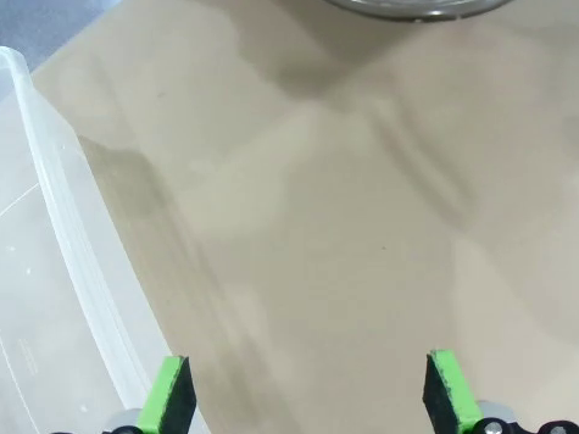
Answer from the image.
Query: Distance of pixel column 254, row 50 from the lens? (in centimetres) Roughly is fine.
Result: 30 centimeters.
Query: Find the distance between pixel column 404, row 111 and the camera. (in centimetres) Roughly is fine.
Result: 27 centimeters.
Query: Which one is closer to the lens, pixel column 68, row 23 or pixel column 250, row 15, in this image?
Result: Pixel column 250, row 15.
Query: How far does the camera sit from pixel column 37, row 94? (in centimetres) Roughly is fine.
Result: 22 centimeters.
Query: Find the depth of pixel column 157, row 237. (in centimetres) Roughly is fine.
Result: 28 centimeters.
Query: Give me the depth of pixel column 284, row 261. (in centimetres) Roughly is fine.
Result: 27 centimeters.
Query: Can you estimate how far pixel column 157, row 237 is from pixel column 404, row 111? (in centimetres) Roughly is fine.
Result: 18 centimeters.
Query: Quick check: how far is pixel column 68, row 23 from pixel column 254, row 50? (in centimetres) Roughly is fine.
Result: 150 centimeters.
